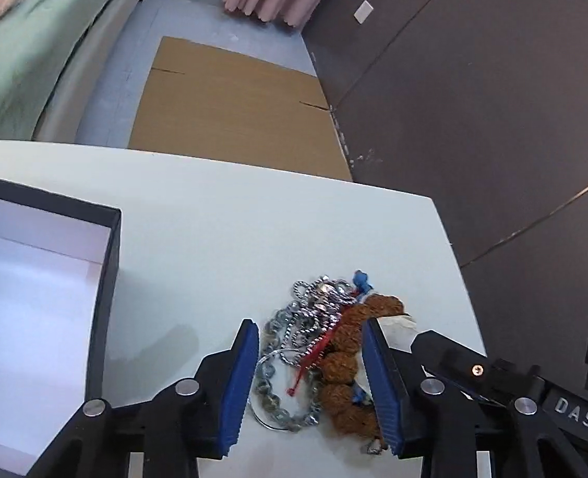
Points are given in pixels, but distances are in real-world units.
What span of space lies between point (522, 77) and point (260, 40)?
112.3 centimetres

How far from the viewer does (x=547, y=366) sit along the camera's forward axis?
447mm

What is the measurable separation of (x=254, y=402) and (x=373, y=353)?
0.103 m

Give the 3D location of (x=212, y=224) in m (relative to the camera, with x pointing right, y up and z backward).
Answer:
(-0.054, 0.010, -0.206)

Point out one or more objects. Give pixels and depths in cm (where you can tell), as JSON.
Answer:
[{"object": "silver chain", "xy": [302, 323]}, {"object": "open black box", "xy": [2, 308]}, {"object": "white desk", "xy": [214, 236], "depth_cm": 20.3}]

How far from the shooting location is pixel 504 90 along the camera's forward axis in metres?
0.568

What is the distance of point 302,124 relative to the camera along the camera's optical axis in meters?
1.062

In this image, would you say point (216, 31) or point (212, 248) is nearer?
point (212, 248)

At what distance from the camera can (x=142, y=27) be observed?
37.50 inches

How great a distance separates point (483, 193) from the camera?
62.6cm

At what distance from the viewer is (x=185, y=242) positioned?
191 millimetres

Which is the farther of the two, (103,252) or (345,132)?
(345,132)

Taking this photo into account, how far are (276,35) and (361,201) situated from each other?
1429mm

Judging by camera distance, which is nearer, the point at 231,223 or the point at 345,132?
the point at 231,223

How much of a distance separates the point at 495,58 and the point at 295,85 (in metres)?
0.787

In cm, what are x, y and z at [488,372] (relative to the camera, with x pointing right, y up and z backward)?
(8.9, -6.1, -11.9)

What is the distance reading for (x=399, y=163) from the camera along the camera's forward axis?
2.833ft

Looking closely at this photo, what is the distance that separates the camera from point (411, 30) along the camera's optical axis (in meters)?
0.818
